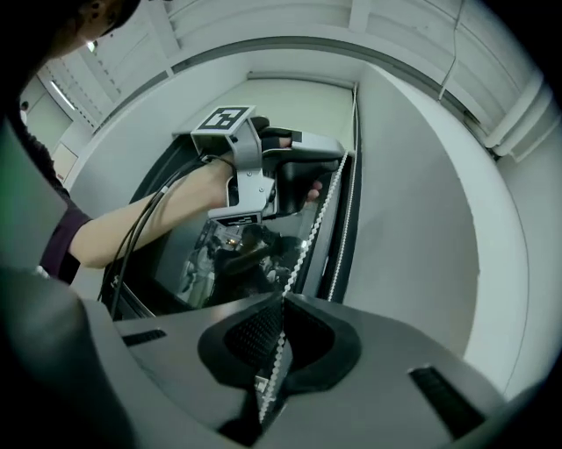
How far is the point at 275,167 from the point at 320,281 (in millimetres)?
256

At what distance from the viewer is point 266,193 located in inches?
5.09

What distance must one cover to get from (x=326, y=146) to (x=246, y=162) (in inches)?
4.05

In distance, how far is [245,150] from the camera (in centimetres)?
11.0

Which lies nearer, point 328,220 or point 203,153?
point 203,153

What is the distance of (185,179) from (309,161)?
158 mm

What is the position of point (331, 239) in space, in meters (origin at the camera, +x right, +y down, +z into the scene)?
(0.123, 0.040, 0.315)

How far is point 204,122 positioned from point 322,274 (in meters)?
0.34

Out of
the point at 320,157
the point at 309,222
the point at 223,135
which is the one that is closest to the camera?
the point at 223,135

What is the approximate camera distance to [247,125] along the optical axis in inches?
4.56

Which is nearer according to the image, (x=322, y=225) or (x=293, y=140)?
(x=293, y=140)

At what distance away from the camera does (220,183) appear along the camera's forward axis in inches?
5.57

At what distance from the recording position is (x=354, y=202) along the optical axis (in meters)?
0.31

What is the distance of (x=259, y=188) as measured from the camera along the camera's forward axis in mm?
122

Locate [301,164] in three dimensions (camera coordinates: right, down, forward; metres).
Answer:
(0.027, -0.080, 0.169)

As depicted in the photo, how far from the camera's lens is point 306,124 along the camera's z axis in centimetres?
41.2

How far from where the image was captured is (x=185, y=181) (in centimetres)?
14.1

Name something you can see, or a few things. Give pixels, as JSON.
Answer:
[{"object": "bead chain", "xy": [314, 230]}, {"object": "white roller blind", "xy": [294, 97]}]
